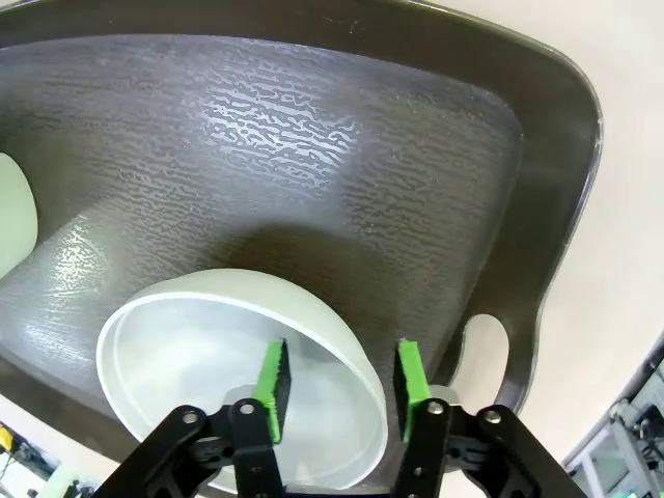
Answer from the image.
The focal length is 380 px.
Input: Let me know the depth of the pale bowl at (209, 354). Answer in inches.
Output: 6.4
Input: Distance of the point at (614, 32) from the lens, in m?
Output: 0.097
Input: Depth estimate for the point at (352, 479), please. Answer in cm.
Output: 13.2
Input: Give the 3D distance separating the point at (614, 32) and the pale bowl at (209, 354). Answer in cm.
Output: 22.0
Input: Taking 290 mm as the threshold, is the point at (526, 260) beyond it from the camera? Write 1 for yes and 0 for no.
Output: 0
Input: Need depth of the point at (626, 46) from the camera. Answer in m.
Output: 0.098
